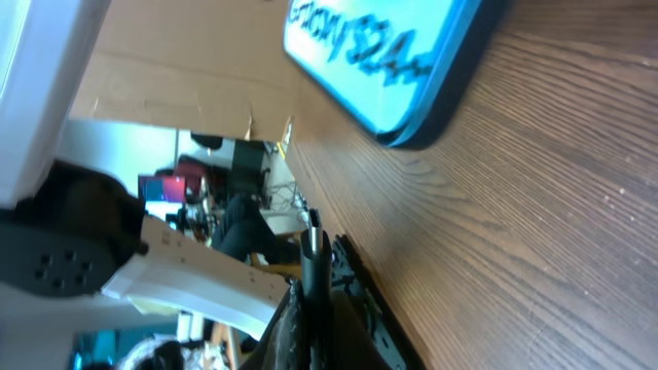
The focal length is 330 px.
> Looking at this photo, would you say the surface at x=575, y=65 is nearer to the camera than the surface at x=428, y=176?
Yes.
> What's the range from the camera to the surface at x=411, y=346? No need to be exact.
42 centimetres.
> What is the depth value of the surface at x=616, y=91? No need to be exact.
24 centimetres.
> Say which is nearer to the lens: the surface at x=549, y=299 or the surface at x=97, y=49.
The surface at x=549, y=299.
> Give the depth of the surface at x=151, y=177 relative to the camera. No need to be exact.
235 centimetres.
